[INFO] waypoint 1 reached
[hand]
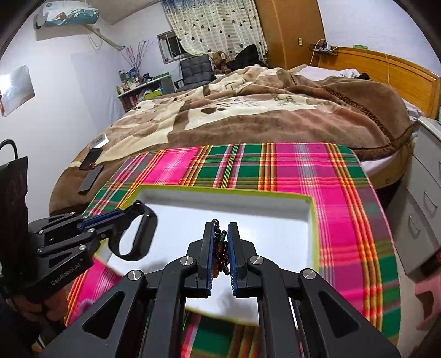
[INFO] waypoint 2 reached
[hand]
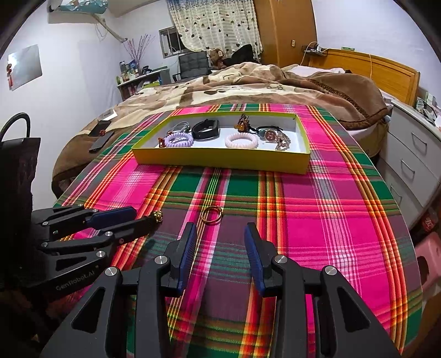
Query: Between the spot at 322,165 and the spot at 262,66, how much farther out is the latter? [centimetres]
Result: 95.7
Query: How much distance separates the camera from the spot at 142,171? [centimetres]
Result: 26.5
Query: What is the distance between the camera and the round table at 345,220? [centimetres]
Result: 14.5
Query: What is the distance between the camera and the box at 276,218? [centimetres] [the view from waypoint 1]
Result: 21.5
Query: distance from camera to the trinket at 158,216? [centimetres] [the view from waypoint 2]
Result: 17.9
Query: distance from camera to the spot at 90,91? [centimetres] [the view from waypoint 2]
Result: 135.9
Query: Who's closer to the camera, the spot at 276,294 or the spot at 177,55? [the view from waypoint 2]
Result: spot at 276,294
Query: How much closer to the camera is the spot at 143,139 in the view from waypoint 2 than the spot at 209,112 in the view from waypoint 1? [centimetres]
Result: 43.3
